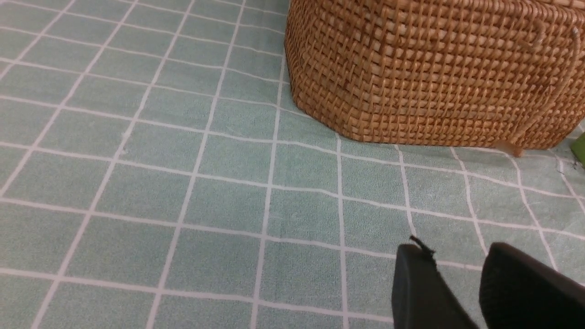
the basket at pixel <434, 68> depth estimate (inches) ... 10.9
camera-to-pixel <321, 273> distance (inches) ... 9.1
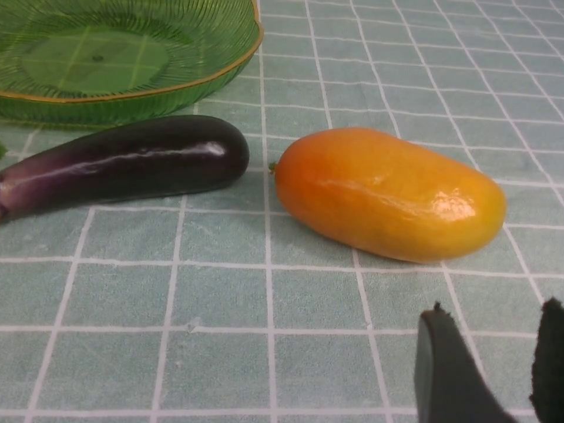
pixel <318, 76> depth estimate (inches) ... 17.3
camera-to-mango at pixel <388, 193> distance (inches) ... 10.3
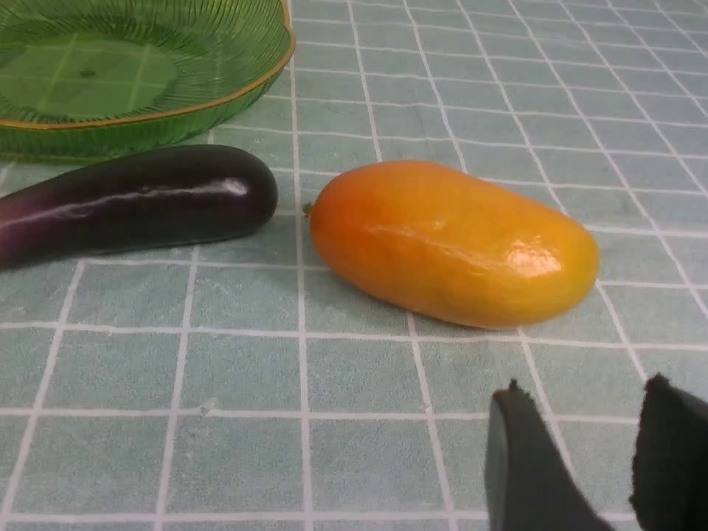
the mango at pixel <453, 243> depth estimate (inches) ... 10.4
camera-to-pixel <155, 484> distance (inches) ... 8.8
